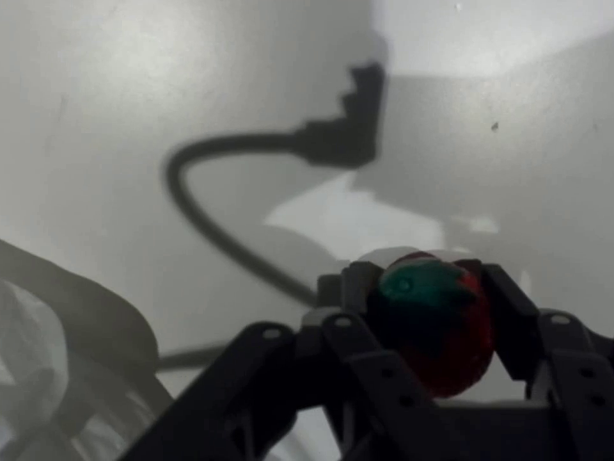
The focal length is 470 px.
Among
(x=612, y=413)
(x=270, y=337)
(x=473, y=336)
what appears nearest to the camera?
(x=612, y=413)

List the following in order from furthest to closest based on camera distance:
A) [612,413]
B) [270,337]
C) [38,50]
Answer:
1. [38,50]
2. [270,337]
3. [612,413]

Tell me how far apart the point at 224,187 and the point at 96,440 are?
0.096m

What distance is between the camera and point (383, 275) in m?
0.153

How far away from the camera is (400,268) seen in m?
0.149

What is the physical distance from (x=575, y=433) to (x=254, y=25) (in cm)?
14.1

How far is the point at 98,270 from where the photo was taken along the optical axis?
17.9 centimetres

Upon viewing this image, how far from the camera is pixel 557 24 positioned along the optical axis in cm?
14.8

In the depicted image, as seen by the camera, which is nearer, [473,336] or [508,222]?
[473,336]

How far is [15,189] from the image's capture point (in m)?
0.171

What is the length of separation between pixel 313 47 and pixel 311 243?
2.66 inches

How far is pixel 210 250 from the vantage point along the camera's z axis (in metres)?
0.175

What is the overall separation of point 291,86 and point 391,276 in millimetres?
71

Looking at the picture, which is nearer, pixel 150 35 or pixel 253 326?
pixel 253 326

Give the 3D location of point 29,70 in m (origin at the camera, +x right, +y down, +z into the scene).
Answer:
(-0.090, -0.052, 0.159)

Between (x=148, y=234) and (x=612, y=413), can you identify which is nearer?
(x=612, y=413)

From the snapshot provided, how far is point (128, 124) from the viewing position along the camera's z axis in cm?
16.3

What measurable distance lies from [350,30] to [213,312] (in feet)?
0.370

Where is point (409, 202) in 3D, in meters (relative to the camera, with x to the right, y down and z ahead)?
(0.037, -0.010, 0.168)

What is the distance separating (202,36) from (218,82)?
15mm

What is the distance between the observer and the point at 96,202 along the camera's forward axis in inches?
6.74

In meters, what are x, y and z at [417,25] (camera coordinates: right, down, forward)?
(0.036, -0.066, 0.151)

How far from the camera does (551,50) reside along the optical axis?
0.495 ft
